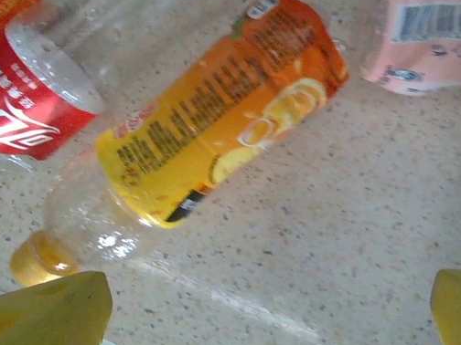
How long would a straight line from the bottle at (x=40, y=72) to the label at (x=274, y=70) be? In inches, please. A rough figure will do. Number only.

4

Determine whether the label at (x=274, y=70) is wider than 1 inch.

yep

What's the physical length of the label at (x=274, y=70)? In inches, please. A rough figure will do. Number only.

5

